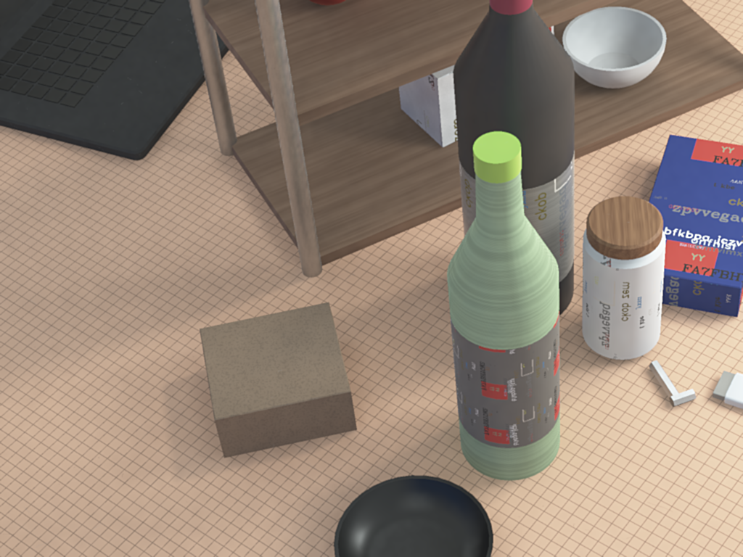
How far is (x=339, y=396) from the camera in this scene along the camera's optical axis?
121.9cm

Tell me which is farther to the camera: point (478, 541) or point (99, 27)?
point (99, 27)

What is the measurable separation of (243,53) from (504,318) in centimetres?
37.4

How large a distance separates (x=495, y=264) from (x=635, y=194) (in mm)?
382

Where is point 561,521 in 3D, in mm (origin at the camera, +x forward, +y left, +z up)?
(1176, -139, -178)

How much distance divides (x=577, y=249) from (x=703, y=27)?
0.309 meters

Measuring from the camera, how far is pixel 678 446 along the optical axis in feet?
3.981

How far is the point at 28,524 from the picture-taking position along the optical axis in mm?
1218

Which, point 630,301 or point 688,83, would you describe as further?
point 688,83

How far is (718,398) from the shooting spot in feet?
4.060

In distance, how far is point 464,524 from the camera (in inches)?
46.11

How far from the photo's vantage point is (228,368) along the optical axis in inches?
48.94

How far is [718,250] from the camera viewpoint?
130.0cm

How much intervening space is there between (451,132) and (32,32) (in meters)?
0.465

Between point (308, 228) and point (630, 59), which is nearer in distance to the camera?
point (308, 228)

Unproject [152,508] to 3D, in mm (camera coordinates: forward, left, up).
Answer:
(1218, 166, -174)

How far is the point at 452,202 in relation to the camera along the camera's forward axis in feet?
4.602
